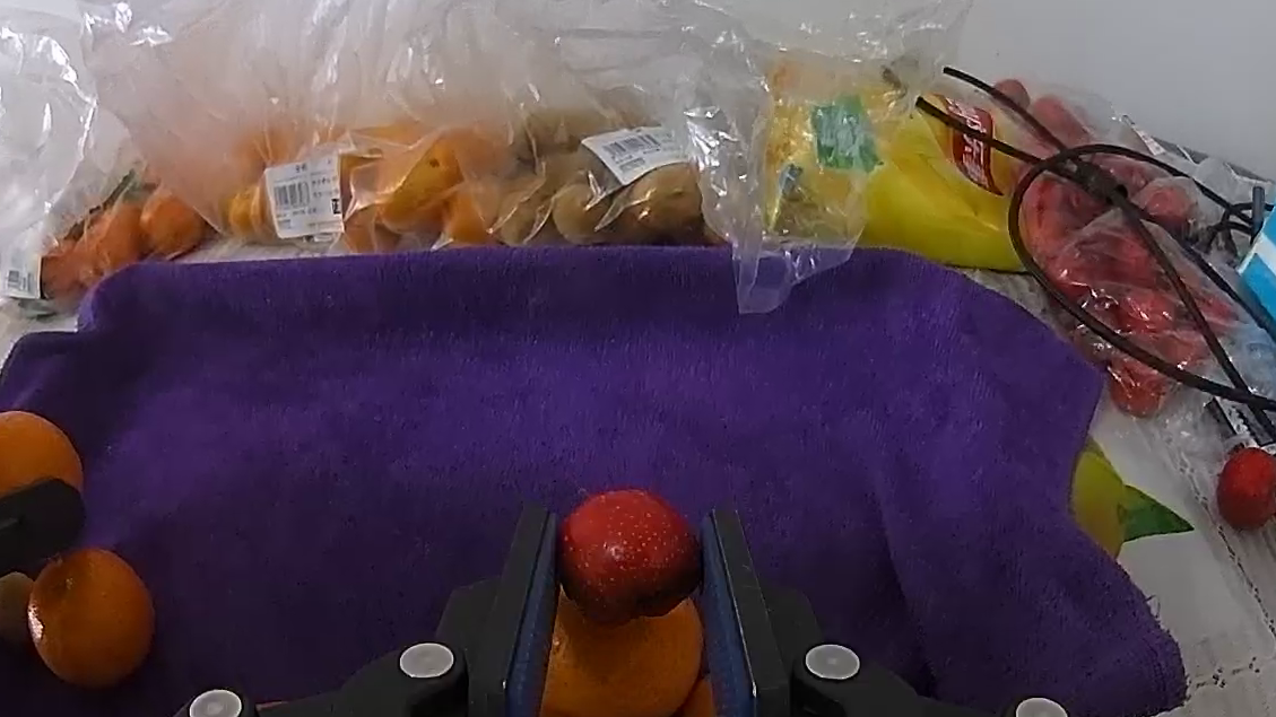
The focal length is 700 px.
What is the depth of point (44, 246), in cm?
26.9
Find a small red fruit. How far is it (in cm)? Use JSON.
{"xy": [625, 553], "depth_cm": 10.6}
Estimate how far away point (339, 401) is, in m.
0.231
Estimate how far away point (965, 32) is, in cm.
32.8
